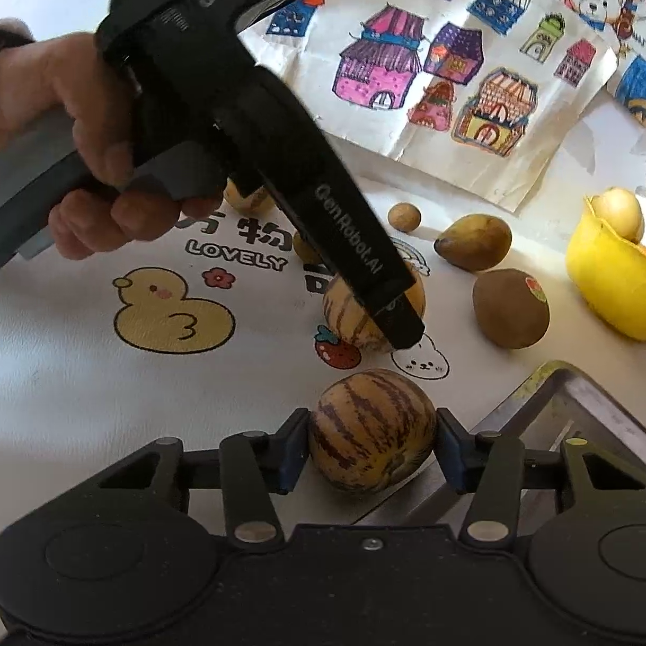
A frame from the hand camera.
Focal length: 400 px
Check whether the width of the darker striped melon located at 372,426 is under 4 inches.
Answer: Yes
quick check: the darker striped melon located at 372,426 or the yellow bowl located at 622,285 closer to cam?
Answer: The darker striped melon
Could you work out the distance between the darker striped melon located at 372,426 and the yellow bowl located at 622,285, in inches? A rough figure will do.
Answer: 14 inches
